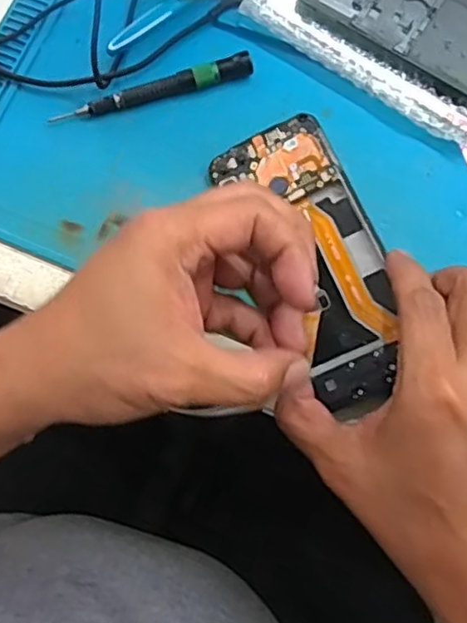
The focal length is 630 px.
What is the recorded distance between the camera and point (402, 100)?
377 mm

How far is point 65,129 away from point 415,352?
0.247m

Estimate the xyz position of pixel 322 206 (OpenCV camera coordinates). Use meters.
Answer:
(0.052, -0.062, 0.361)

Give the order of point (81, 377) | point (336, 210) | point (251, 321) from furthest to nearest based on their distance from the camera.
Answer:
point (336, 210) → point (251, 321) → point (81, 377)

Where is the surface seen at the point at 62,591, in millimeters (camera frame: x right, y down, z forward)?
(-89, 141, 355)

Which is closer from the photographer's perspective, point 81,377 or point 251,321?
point 81,377

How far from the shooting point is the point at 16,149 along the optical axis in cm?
38.2

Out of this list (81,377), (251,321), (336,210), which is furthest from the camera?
(336,210)

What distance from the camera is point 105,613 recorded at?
0.351m

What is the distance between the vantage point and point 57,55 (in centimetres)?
39.7

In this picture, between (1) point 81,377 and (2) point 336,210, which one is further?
(2) point 336,210

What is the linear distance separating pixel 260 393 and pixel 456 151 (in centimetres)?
21.4

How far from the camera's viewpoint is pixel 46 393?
10.64 inches

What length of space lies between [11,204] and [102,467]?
259mm

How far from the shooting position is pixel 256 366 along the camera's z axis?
0.277 meters

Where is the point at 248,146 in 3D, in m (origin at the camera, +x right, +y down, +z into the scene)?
(0.009, -0.100, 0.371)

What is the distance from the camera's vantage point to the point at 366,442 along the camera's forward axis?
30.2cm

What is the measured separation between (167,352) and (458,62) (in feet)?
0.860

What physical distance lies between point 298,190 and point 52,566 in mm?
244

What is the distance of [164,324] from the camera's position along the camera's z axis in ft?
0.856

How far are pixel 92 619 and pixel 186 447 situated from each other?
0.227m

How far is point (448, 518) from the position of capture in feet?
0.920
